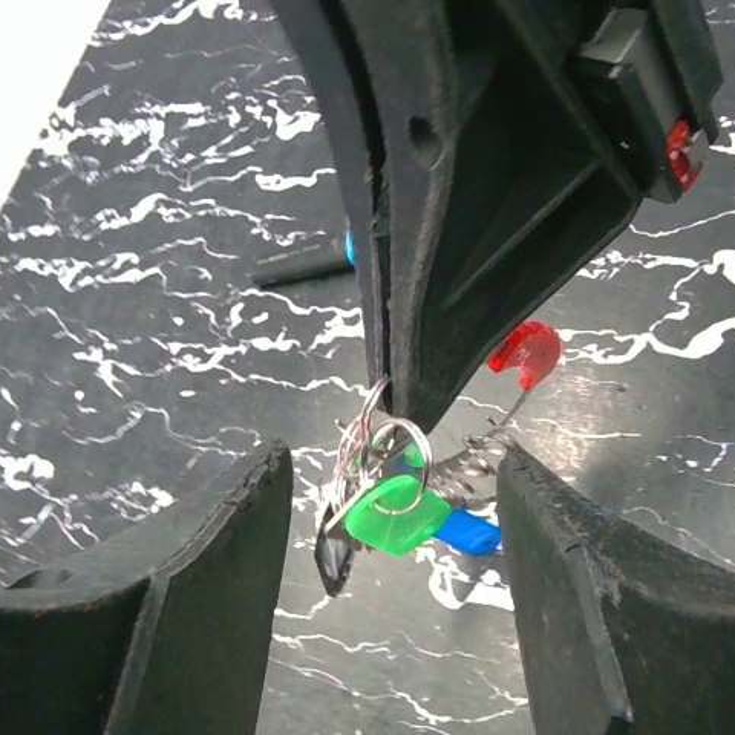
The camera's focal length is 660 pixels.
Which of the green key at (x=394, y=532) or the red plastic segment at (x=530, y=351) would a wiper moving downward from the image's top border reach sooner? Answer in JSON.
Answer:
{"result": "the red plastic segment"}
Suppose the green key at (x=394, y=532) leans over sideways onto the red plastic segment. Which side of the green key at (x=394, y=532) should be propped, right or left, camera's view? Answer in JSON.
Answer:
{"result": "right"}
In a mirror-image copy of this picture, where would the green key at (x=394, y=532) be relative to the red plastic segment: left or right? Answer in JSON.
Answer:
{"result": "right"}
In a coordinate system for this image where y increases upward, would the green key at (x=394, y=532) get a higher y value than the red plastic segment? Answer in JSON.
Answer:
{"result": "no"}
